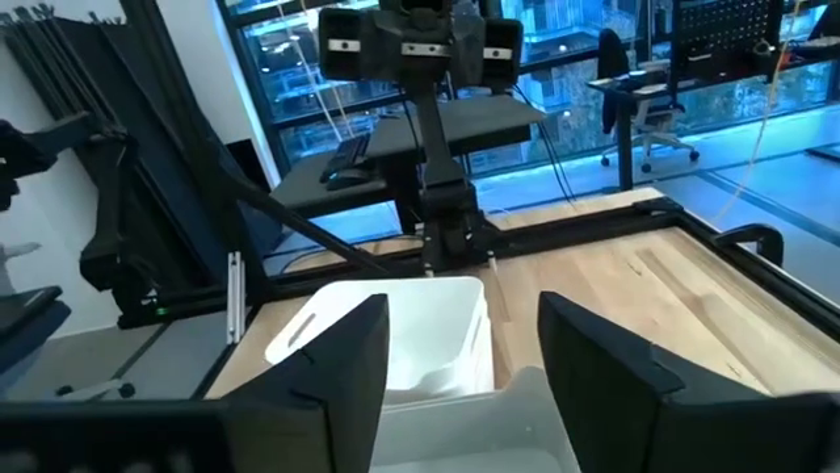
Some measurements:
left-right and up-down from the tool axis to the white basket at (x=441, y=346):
0.3 centimeters to the right and 22.8 centimeters down.
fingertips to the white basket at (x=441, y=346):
38.5 centimeters.
